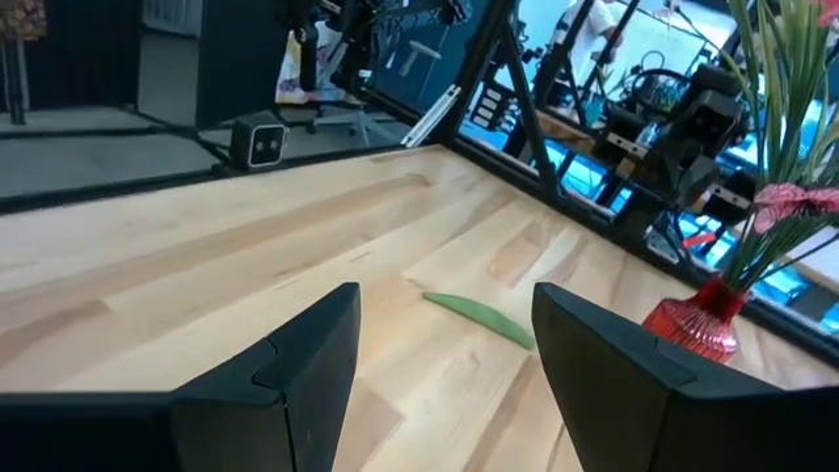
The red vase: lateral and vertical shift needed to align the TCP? Right: 0.195 m, down: 0.118 m
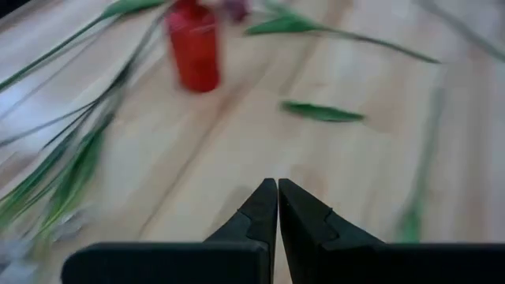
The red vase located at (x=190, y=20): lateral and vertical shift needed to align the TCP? Left: 0.072 m, up: 0.084 m
